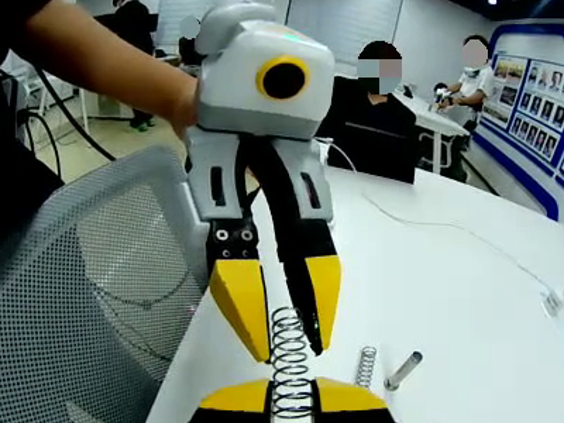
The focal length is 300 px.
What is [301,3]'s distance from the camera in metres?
3.84

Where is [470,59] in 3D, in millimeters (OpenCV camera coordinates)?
(1665, -1431, 2045)

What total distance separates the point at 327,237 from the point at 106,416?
0.27 meters

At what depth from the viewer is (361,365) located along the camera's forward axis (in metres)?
0.27

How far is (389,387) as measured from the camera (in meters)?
0.25

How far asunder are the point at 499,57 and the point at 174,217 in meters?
4.80

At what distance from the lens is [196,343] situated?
0.27m

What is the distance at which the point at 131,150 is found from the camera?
8.391 ft

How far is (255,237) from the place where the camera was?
147 millimetres

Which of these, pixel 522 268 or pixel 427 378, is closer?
pixel 427 378

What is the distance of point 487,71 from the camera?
190.0 cm

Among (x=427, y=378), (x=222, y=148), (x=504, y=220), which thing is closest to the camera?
(x=222, y=148)

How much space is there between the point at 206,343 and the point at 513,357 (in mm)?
405

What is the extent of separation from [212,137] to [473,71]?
283.1 centimetres

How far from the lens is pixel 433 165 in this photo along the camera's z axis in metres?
2.09

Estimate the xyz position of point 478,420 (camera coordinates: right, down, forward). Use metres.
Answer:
(0.213, 0.221, 0.207)

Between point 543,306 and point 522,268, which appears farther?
point 522,268

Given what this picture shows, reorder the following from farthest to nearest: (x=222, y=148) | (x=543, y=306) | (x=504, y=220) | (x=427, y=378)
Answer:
(x=504, y=220) → (x=543, y=306) → (x=427, y=378) → (x=222, y=148)

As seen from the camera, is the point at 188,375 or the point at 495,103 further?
the point at 495,103

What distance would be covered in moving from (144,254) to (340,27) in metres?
4.78

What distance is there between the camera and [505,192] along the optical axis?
280.3 cm

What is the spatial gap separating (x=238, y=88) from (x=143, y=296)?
0.802ft

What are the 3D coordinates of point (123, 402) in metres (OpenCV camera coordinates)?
(-0.164, 0.186, 0.222)
